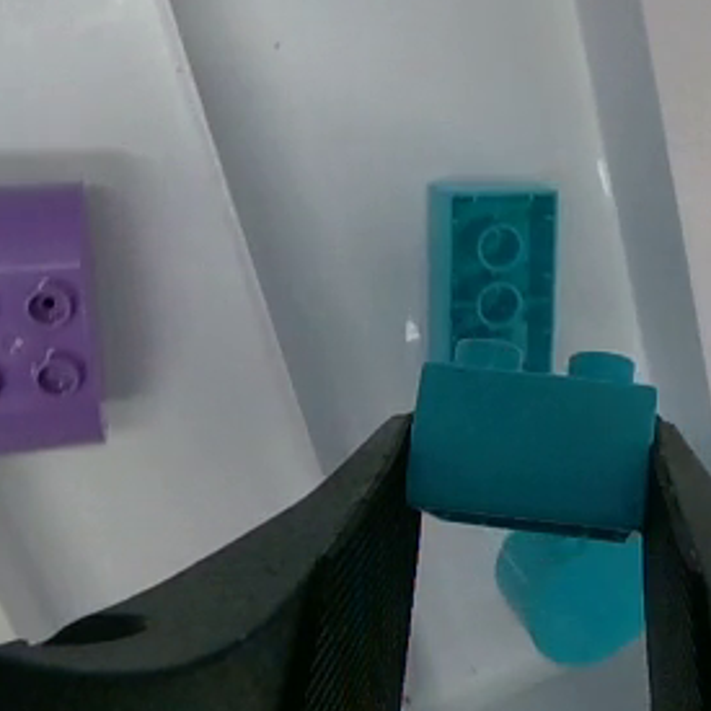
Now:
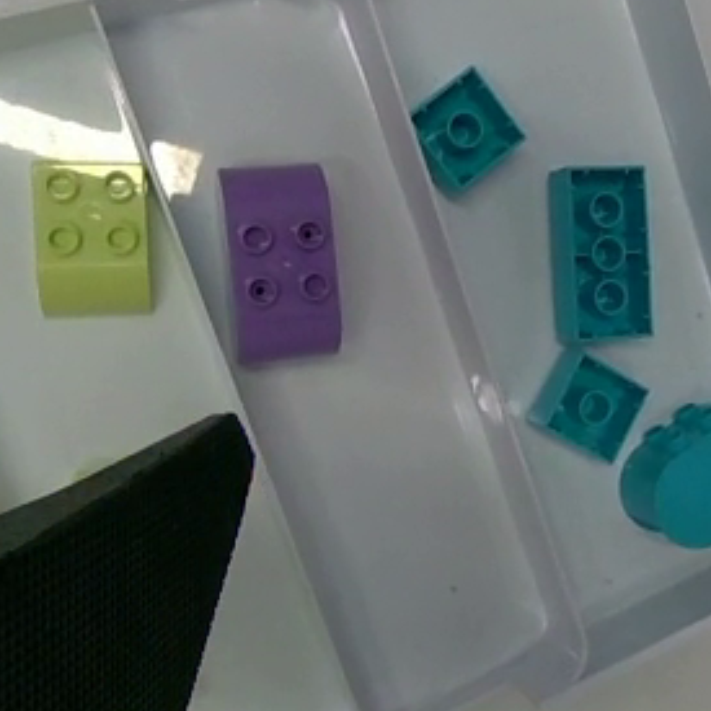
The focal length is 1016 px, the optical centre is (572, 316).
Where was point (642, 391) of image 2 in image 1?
hidden
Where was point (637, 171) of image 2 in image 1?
[546, 199]
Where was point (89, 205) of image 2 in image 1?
out of view
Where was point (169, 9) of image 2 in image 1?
out of view
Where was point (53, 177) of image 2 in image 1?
out of view
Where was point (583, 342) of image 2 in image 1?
hidden
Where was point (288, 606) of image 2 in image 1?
out of view
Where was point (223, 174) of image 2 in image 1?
out of view
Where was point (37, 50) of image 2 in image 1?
out of view
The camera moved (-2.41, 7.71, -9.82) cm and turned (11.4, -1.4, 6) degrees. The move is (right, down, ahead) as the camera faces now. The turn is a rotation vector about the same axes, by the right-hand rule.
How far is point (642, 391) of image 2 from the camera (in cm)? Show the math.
Same point in image 1: hidden, so can't triangulate
Depth by eye ≈ 37.8 cm
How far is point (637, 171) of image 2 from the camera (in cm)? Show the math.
Same point in image 1: (546, 199)
Lens distortion: small
Without the rotation = (546, 199) rotated by (-11.4, 1.4, -6) degrees = (569, 404)
Shift in y = 404 - 171 = 233 px
Pixels from centre = 404 - 316 = 88 px
Depth = (focal length · move down - pixels from centre · move ahead) / shift = (1016 · 7.71 - 88 · (-9.82)) / 233 = (7833.36 - (-864.16)) / 233 = 8697.52 / 233 = 37.3 cm
